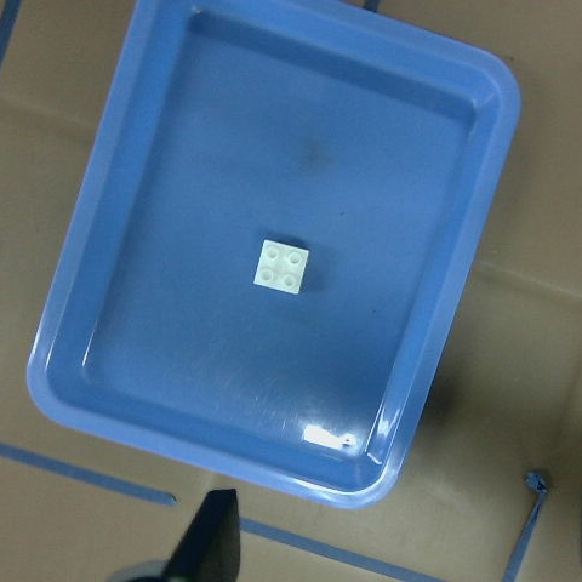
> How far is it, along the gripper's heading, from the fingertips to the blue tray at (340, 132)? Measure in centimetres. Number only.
26.6
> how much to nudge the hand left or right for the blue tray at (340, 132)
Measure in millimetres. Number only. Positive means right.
-36
